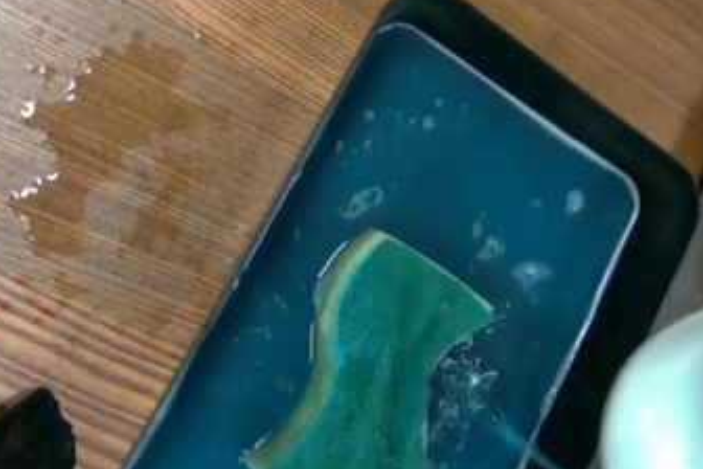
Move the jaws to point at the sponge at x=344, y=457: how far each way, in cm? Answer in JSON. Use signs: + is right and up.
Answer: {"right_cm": -2.6, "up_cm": -15.1}
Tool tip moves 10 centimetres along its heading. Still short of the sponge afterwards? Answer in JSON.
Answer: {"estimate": true}
